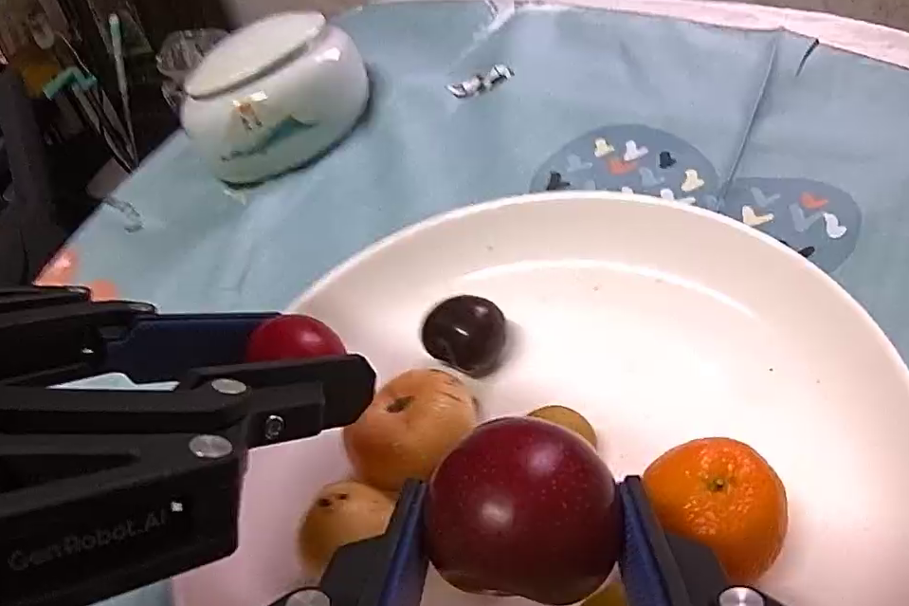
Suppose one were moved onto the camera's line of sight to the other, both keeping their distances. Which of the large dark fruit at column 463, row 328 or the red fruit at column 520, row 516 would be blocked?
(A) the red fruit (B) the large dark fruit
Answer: (B)
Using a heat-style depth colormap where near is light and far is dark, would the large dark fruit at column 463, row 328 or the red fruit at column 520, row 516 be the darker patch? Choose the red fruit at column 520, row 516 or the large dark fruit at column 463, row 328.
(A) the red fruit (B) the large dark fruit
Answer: (B)
